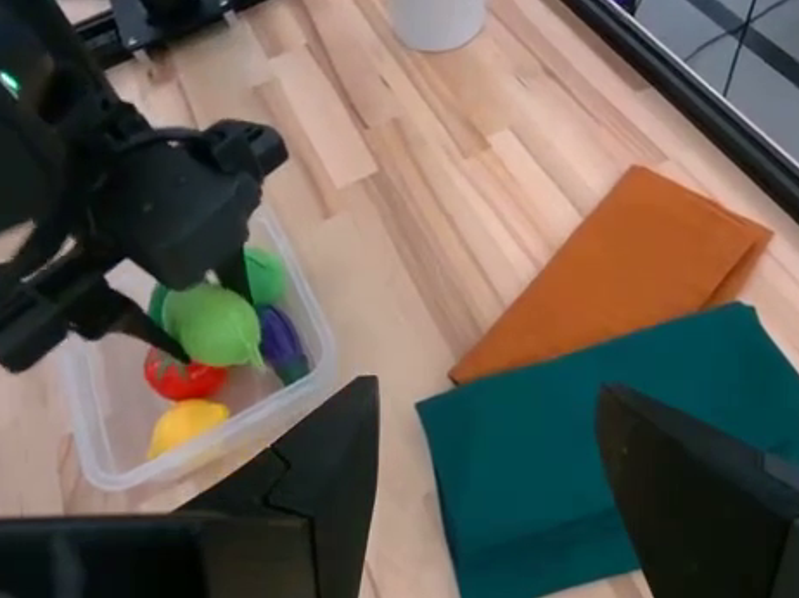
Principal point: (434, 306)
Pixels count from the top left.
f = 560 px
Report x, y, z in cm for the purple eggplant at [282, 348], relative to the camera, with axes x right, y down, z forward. (-10.3, 2.7, 39.5)
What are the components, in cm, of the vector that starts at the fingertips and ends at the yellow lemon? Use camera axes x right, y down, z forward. (-16.5, 5.2, 26.1)
